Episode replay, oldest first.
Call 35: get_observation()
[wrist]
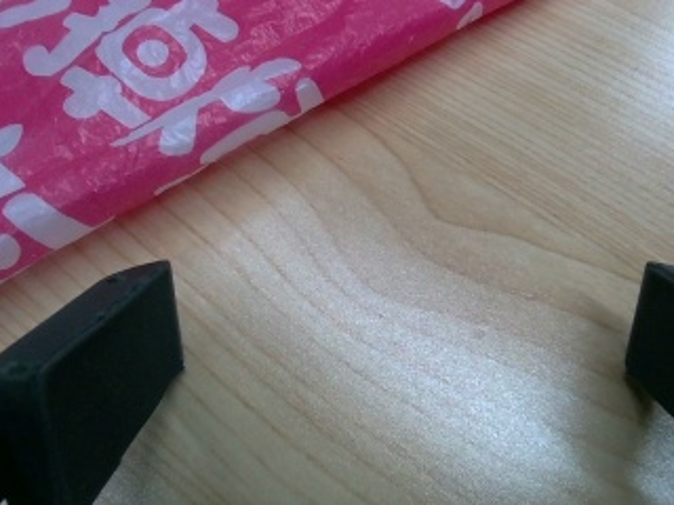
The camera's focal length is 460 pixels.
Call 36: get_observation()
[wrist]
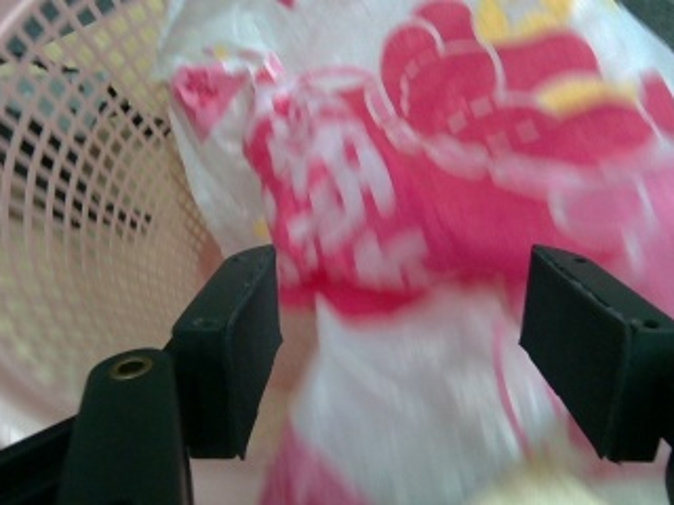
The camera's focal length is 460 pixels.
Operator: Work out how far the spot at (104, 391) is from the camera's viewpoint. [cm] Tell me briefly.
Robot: Roughly 6.3 cm.
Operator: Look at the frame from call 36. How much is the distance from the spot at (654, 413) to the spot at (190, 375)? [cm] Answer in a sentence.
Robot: It comes to 7.4 cm.
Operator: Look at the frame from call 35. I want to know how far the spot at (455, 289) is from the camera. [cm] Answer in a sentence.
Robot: I'd say 10.9 cm.
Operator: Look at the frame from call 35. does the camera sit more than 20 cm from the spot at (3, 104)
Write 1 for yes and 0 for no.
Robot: 0
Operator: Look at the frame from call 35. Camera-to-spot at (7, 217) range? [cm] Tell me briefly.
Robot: About 10.9 cm.
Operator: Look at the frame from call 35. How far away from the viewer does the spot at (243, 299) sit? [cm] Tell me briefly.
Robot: 11.2 cm, roughly.
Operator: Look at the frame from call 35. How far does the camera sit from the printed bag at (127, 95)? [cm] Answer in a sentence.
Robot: I'd say 12.7 cm.
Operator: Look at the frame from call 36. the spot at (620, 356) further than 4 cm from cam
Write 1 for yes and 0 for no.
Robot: 1
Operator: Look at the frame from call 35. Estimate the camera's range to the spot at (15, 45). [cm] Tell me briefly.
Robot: 13.7 cm from the camera.
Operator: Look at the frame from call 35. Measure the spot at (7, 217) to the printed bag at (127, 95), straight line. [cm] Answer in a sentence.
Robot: It's about 4.3 cm.
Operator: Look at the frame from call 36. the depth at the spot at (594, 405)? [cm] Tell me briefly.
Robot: Roughly 7.5 cm from the viewpoint.
